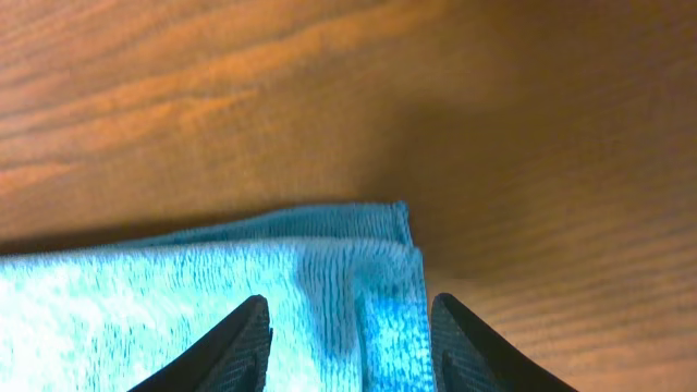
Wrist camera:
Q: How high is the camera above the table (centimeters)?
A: It's 14.4 cm up.
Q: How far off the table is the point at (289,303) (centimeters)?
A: It's 2.4 cm up.
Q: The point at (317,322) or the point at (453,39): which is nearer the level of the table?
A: The point at (453,39) is lower.
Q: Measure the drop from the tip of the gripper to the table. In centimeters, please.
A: The drop is 4.9 cm.
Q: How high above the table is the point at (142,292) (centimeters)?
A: It's 2.3 cm up.
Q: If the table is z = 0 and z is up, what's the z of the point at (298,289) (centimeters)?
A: It's 2.6 cm up.
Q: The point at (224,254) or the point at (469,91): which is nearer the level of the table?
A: It's the point at (469,91).
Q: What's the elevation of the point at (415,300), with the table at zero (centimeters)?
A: Its height is 1.9 cm.
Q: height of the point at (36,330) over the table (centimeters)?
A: Its height is 1.6 cm.
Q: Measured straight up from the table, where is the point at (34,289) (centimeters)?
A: It's 2.2 cm up.
